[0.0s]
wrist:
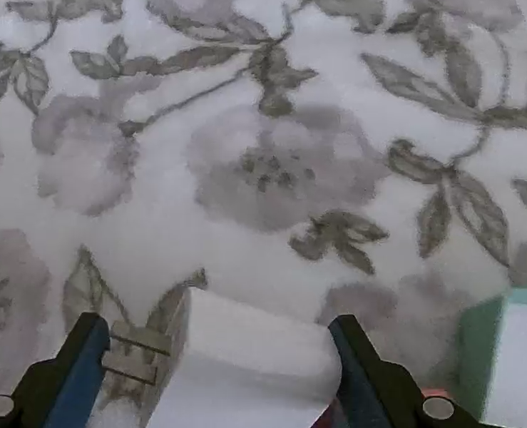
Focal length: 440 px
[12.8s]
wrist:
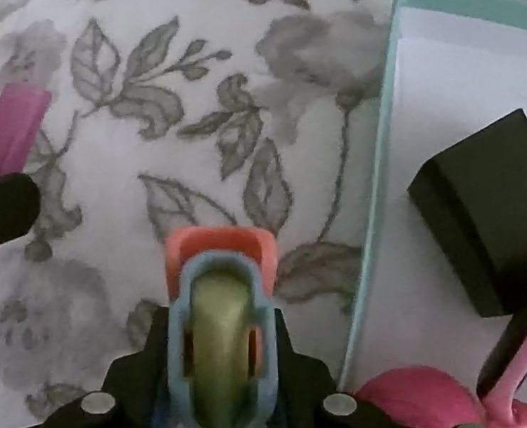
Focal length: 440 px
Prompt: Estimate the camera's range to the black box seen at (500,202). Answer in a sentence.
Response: Its depth is about 4.3 in.

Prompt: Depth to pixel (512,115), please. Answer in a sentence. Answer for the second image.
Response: I'd estimate 4.6 in.

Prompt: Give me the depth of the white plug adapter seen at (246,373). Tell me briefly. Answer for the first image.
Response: 3.8 in or so.

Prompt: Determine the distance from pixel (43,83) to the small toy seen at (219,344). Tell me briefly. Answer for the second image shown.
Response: Roughly 6.5 in.

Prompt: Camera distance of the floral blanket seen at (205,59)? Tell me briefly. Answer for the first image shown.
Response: Looks like 7.3 in.

